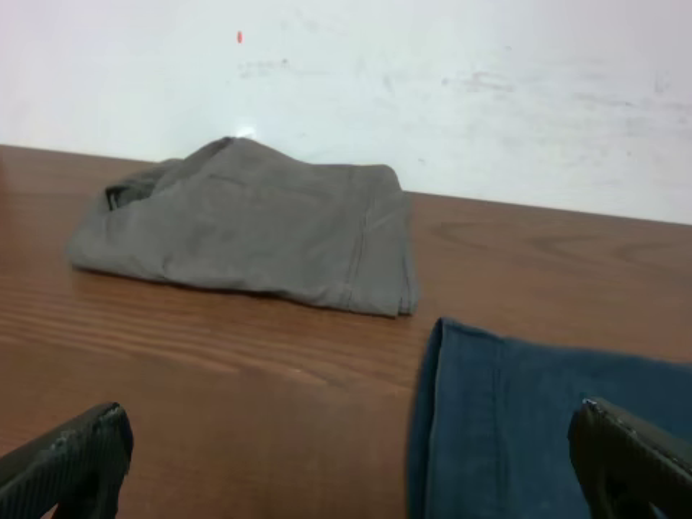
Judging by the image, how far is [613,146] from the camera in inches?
21.49

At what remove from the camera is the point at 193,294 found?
15.55 inches

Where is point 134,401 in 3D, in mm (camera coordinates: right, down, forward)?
(-135, 91, 299)

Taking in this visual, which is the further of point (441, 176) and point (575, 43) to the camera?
point (441, 176)

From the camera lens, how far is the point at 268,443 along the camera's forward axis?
0.920 ft

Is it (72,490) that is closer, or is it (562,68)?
(72,490)

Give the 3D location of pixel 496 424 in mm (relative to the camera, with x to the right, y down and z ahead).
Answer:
(96, 105, 296)

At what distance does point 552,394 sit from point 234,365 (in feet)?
0.72

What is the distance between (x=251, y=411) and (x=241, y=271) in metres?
0.12

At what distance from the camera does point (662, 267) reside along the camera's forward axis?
0.49 meters

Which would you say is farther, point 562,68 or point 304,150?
point 304,150

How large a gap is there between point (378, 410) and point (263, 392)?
7.7cm

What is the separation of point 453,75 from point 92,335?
1.450ft

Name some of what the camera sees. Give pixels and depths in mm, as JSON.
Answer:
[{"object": "grey-olive shorts", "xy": [250, 222], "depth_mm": 437}]

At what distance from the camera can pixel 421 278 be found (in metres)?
0.44

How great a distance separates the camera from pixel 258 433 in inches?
11.26

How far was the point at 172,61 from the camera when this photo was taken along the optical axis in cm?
54.9

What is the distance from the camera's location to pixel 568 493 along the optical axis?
25.6 centimetres
